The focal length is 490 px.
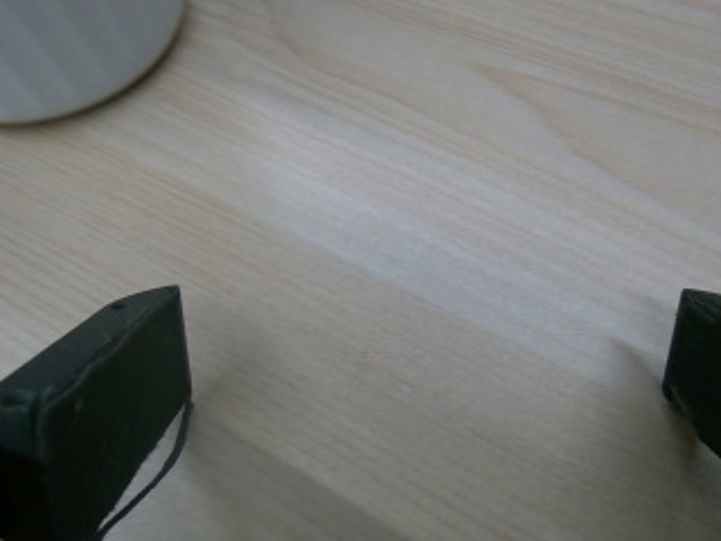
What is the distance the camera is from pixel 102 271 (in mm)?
115

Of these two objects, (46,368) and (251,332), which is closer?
(46,368)

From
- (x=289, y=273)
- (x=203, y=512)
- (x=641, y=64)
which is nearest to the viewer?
(x=203, y=512)

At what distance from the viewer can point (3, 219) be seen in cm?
12.3

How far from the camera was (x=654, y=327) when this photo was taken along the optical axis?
10.0cm

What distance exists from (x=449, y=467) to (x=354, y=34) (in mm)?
121

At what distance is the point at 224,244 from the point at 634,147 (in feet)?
0.340

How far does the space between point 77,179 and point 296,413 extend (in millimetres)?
84

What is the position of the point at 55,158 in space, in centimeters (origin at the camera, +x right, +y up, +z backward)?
(-8.0, 2.9, -13.1)

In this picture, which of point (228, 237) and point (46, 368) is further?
point (228, 237)

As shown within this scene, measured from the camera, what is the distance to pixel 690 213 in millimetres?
111

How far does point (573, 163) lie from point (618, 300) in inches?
1.46

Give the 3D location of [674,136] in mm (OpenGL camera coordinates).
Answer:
(80, 34, -121)

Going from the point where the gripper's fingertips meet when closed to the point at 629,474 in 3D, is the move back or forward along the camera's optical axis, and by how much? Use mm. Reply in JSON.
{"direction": "back", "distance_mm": 24}

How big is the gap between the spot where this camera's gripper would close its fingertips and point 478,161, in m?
0.039

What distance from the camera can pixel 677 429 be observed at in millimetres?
91

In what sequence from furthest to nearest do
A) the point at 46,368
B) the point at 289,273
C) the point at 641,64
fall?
1. the point at 641,64
2. the point at 289,273
3. the point at 46,368

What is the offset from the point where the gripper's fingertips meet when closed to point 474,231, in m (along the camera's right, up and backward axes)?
(0.013, 0.016, -0.001)

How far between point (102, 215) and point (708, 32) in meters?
0.173

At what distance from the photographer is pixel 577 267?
0.107m

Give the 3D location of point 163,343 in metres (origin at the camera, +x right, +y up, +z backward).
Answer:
(-0.030, -0.011, -0.075)

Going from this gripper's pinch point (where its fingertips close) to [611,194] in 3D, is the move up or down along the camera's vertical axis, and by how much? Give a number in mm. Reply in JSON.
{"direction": "up", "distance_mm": 25}

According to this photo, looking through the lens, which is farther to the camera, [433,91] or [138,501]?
[433,91]

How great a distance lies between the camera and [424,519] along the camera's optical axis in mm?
87

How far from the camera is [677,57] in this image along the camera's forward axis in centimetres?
13.3

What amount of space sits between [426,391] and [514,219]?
4.5 cm

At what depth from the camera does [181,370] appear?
80 millimetres
